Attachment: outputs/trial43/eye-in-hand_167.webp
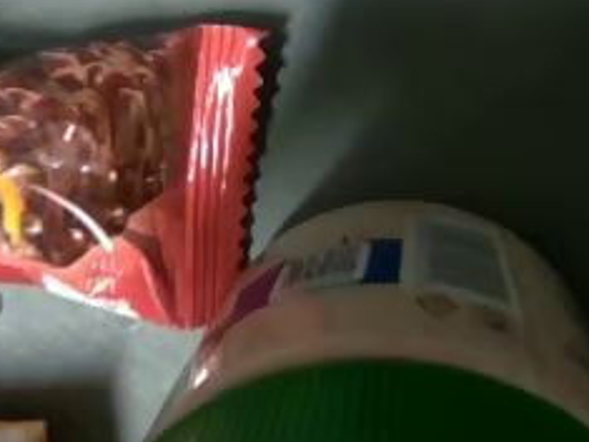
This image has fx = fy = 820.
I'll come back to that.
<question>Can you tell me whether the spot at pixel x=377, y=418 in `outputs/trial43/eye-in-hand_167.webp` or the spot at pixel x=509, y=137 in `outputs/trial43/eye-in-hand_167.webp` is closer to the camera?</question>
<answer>spot at pixel x=377, y=418 in `outputs/trial43/eye-in-hand_167.webp`</answer>
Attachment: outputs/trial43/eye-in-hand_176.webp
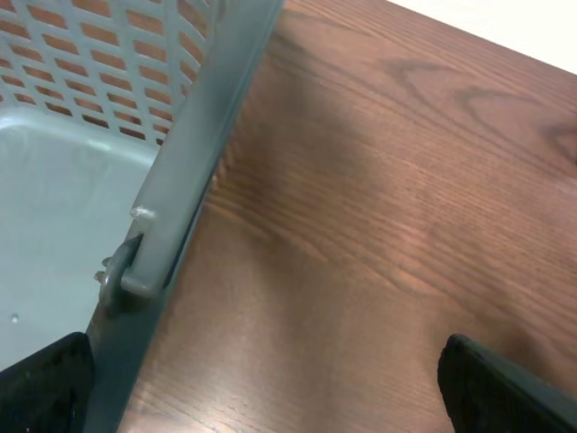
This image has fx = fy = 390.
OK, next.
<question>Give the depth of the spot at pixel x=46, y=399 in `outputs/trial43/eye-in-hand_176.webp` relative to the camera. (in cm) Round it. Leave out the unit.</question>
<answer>7</answer>
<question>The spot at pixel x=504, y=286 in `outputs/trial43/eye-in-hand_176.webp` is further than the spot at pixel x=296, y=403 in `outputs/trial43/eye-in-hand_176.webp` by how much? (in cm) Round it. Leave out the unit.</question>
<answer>7</answer>
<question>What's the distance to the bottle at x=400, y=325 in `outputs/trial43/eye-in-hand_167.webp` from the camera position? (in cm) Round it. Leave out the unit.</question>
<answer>9</answer>
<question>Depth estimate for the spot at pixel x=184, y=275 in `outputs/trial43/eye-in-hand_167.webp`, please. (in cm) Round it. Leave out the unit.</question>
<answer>14</answer>
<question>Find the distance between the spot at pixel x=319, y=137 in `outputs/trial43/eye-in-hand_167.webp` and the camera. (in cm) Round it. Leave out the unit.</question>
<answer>14</answer>
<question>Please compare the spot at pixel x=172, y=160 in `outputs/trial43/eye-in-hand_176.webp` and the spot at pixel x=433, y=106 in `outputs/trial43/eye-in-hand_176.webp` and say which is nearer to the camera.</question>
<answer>spot at pixel x=172, y=160 in `outputs/trial43/eye-in-hand_176.webp`</answer>
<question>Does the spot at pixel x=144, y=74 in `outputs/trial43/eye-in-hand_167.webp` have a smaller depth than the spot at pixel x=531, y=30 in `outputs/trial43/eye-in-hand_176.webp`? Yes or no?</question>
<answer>yes</answer>
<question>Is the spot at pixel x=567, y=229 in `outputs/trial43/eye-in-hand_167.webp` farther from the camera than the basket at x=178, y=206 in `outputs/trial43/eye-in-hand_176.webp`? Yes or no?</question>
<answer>yes</answer>
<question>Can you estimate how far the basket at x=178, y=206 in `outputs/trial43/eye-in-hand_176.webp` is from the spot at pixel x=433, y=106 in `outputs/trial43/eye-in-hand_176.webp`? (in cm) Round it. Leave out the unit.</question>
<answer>44</answer>
